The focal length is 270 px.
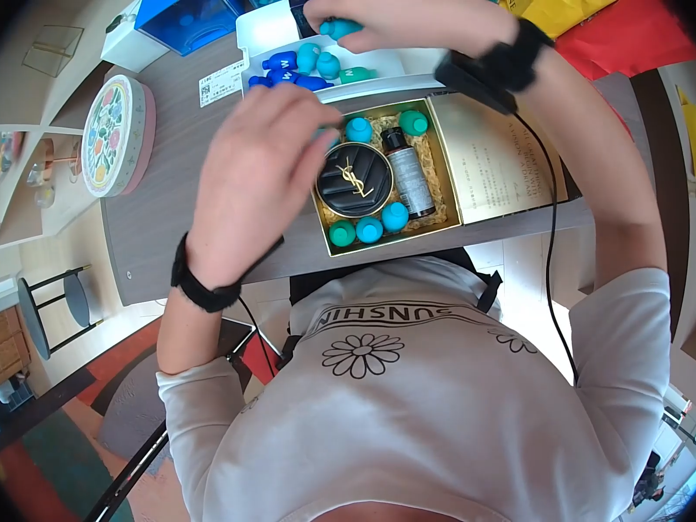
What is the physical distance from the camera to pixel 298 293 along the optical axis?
447 millimetres

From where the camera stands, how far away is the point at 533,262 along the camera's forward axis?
93.0 centimetres

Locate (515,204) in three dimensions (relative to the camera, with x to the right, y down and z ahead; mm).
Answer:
(163, -56, 220)

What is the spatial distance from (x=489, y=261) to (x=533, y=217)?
2.463 ft

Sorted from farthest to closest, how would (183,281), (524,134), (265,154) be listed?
(524,134) → (183,281) → (265,154)

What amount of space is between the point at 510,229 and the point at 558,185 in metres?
0.094

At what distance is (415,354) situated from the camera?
0.587 feet

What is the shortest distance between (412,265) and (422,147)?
186mm

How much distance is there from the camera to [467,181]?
0.732 feet

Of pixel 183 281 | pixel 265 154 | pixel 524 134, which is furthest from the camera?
pixel 524 134

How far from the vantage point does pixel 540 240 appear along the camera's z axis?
0.905 metres

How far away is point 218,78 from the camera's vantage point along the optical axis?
275 millimetres

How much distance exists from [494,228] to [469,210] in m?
0.086

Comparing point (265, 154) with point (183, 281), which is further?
point (183, 281)

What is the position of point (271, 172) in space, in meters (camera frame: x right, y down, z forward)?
(-0.041, -0.047, 0.133)

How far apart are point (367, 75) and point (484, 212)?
192mm

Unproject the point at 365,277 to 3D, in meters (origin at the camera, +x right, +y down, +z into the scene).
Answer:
(0.025, 0.023, 0.380)

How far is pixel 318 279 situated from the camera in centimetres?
42.2

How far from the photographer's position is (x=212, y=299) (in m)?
0.176

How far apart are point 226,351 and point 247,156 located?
924 mm

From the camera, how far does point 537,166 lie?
0.208 m
